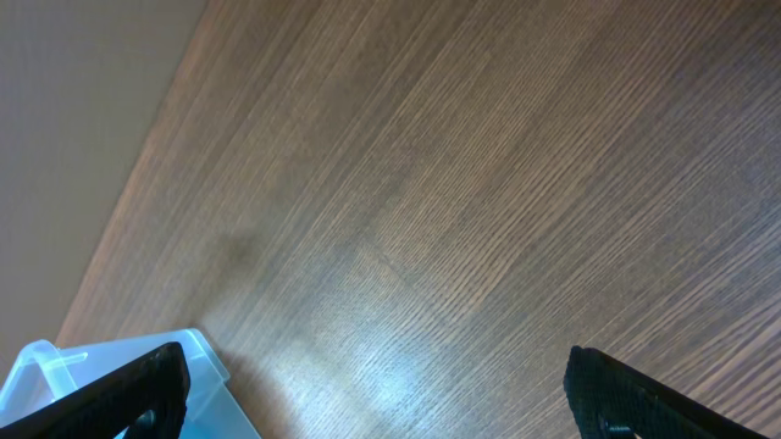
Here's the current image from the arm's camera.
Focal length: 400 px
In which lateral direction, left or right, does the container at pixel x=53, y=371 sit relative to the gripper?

left

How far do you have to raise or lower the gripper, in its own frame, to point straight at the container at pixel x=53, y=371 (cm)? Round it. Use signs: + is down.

15

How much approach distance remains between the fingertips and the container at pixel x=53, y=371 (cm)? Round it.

14

